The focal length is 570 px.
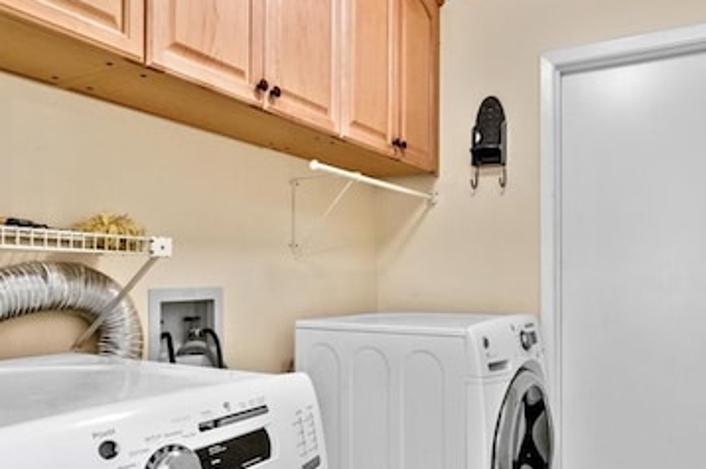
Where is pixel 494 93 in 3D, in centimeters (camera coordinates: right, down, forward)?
(59, -58, 245)

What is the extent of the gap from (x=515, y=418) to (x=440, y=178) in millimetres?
1182

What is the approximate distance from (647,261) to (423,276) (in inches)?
35.8

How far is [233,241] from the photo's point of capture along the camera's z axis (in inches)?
75.2

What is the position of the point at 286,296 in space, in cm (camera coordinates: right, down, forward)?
(-24, 24, 211)

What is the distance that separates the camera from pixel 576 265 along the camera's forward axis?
2.27 m

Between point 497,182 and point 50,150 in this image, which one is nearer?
point 50,150

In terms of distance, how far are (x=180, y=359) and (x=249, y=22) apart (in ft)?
3.09

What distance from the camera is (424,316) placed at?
2.18 meters

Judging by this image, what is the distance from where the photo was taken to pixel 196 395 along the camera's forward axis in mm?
778

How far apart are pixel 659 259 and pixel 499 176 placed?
0.70 m

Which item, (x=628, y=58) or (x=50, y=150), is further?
(x=628, y=58)

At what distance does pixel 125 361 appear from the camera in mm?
1201

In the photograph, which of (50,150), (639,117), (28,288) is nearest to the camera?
(28,288)

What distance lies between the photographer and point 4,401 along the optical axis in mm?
806

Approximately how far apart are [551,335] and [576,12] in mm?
1273

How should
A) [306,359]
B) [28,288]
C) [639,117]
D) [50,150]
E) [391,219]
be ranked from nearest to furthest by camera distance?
1. [28,288]
2. [50,150]
3. [306,359]
4. [639,117]
5. [391,219]

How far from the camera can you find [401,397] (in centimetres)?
166

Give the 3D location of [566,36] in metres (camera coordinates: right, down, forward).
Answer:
(0.85, -0.77, 2.33)

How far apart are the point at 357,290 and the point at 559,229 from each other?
0.89 meters

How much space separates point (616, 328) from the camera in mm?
2166

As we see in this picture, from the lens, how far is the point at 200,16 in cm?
138
